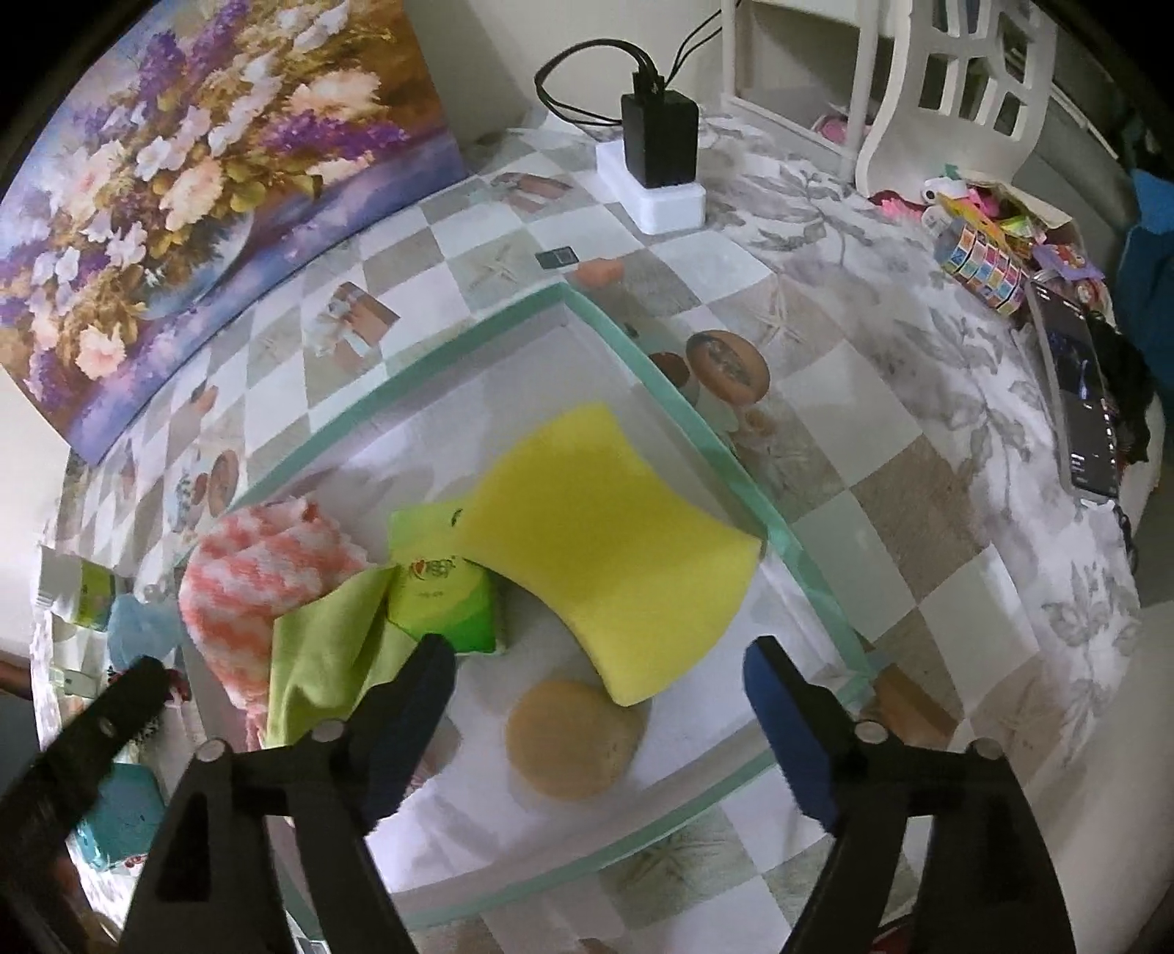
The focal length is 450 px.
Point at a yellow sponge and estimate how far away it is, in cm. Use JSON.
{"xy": [572, 518], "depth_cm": 15.4}
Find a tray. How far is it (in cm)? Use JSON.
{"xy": [475, 839], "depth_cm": 15.5}
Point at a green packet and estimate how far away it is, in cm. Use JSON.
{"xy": [438, 591], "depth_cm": 16.6}
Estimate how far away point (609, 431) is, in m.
0.163
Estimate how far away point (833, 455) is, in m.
0.198
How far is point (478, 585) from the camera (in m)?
0.167
